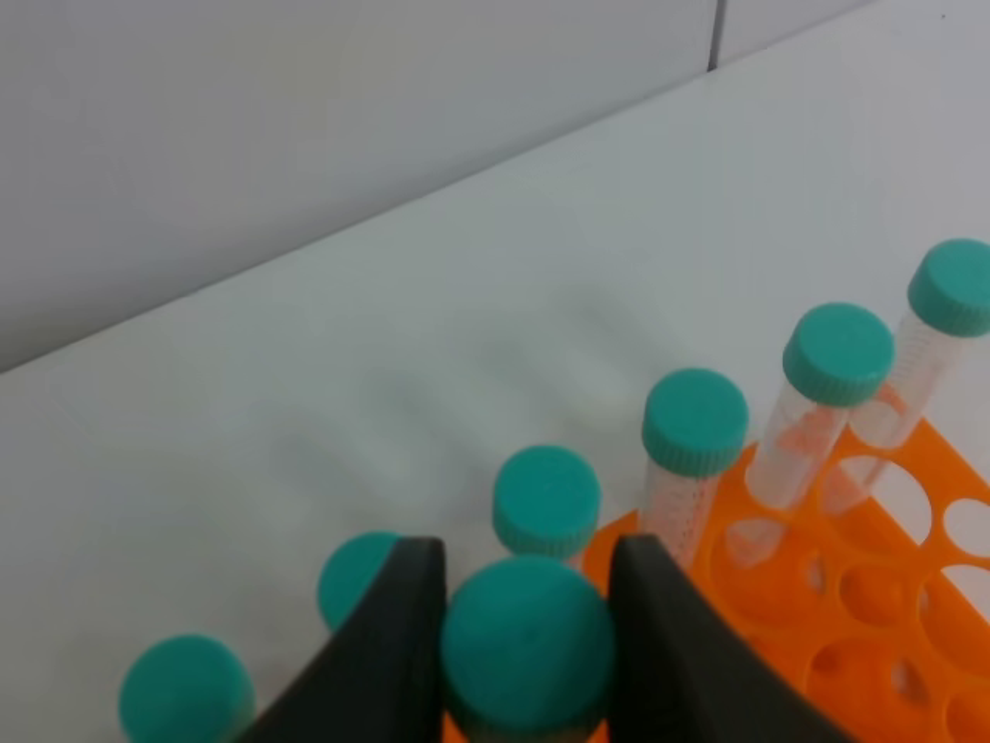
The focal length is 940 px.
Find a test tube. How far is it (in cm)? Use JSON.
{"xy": [526, 647], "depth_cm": 10.2}
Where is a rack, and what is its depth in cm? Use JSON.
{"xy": [865, 618], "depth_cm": 24.0}
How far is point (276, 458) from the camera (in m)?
0.317
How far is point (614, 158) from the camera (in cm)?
41.5
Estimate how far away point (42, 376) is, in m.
0.339
